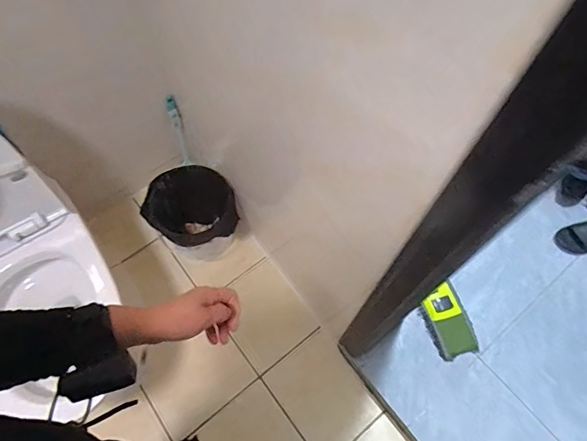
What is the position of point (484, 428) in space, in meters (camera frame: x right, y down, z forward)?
(0.543, 0.590, 1.245)

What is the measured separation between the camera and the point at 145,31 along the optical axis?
0.896m

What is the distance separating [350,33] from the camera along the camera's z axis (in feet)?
3.410

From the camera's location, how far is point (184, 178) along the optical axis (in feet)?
4.173

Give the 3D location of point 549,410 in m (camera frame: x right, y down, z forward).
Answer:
(0.720, 0.534, 1.238)

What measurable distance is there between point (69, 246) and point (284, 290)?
689 millimetres

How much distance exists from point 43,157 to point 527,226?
5.117 ft

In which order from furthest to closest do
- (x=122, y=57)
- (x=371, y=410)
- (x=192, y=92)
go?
1. (x=371, y=410)
2. (x=192, y=92)
3. (x=122, y=57)

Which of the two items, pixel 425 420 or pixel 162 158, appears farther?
pixel 162 158

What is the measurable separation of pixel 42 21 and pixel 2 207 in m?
0.445

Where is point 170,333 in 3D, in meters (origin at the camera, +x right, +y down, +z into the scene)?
(-0.139, 0.126, 0.470)

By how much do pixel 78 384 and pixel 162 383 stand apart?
0.930 metres

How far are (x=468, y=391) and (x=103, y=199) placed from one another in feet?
4.140

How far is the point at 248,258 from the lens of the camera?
1.470m

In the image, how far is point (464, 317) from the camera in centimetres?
135.5

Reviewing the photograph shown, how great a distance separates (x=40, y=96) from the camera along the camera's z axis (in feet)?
3.268

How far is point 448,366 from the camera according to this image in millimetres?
1295

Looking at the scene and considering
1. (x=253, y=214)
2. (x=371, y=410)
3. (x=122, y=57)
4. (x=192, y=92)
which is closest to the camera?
(x=122, y=57)

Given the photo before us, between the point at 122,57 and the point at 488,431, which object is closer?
the point at 122,57

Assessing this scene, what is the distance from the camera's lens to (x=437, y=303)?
4.462 feet

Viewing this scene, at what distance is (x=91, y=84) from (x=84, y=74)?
0.163 feet

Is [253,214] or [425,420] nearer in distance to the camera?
[425,420]

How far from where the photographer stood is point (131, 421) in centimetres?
116.8
